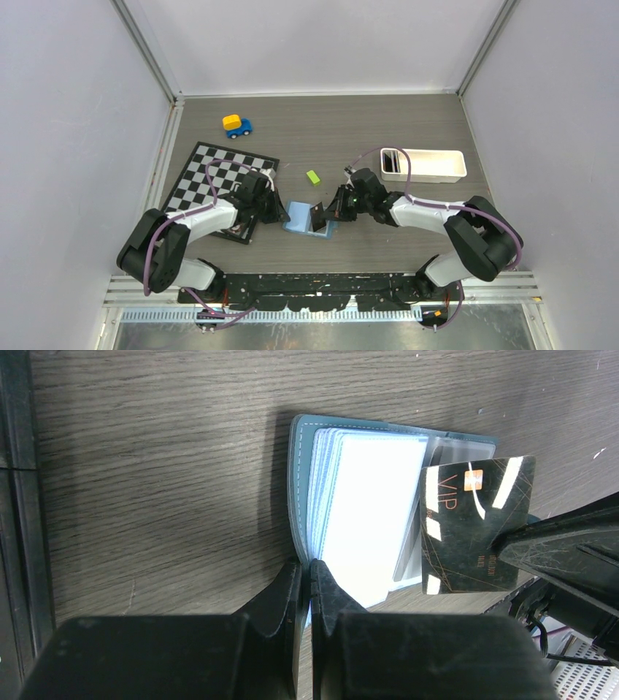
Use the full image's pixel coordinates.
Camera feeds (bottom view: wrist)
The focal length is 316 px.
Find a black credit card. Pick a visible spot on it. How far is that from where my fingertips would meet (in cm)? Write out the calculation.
Where the fingertips would meet: pixel (302, 564), depth ≈ 14.9 cm
Black credit card: pixel (475, 525), depth ≈ 17.2 cm
Forward = object depth - fingertip depth = 17.2 - 14.9 = 2.3 cm
Right of the fingertips ≈ 9.4 cm
Down from the fingertips ≈ -1.9 cm
Total distance = √(forward² + right² + down²) = √(2.3² + 9.4² + (-1.9)²) = 9.9 cm
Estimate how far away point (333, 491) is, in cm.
13.7
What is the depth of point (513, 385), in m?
0.198
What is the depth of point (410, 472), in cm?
15.8
